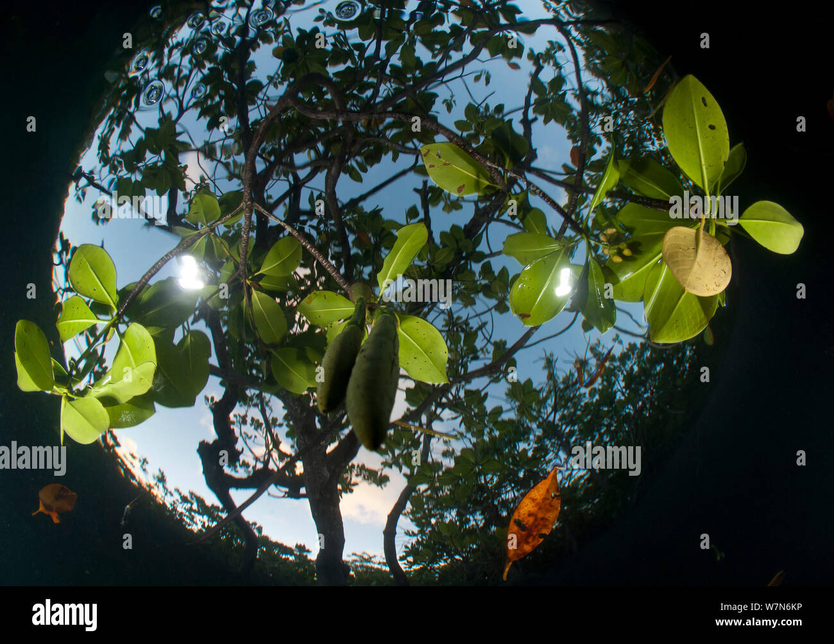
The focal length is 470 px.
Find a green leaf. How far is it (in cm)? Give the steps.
Position in the image: (695, 131)
Endpoints: (683, 78), (708, 190)
Span in the image = sqrt((708 - 683)^2 + (190 - 78)^2) = 115 px
Actual span ≈ 10.0 cm
Depth = focal length * actual span / span in the image = 470 * 10.0 / 115 = 40.9 cm
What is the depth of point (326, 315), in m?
0.489
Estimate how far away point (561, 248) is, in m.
0.480
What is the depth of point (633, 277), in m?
0.485
